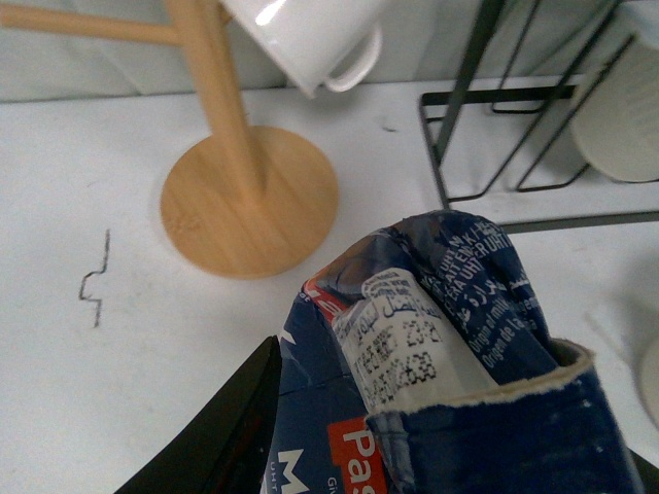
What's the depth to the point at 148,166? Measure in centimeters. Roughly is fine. 32 centimeters
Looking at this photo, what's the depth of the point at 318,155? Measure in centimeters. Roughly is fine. 31 centimeters
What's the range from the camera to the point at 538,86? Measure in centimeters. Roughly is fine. 35 centimeters
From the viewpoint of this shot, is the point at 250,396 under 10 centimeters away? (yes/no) Yes
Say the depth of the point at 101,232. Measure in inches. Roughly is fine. 12 inches
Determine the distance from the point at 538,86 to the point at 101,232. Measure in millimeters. 366 millimeters
